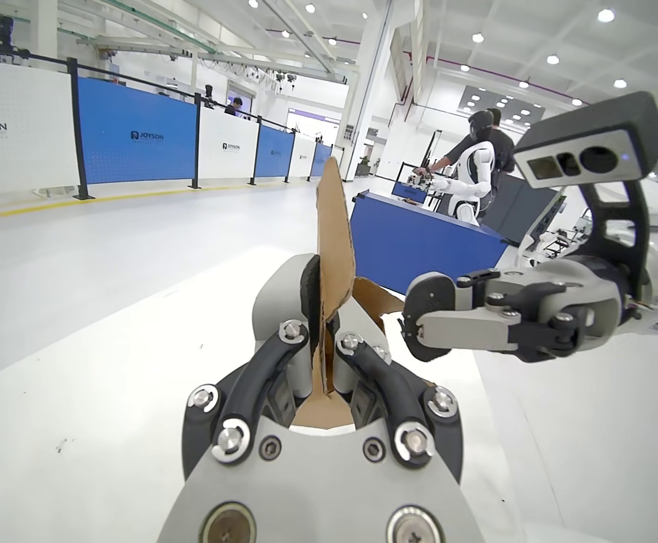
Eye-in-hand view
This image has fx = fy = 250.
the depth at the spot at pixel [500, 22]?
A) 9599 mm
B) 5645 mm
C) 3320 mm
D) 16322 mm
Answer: B
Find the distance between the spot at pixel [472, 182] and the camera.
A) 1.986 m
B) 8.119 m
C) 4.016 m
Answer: A
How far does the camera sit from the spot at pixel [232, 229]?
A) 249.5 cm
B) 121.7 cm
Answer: A
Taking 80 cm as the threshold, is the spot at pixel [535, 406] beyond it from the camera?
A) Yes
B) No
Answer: A
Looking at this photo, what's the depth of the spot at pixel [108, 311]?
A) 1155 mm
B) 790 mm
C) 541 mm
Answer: A
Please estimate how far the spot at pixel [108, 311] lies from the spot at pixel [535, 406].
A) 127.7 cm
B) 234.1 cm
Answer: B
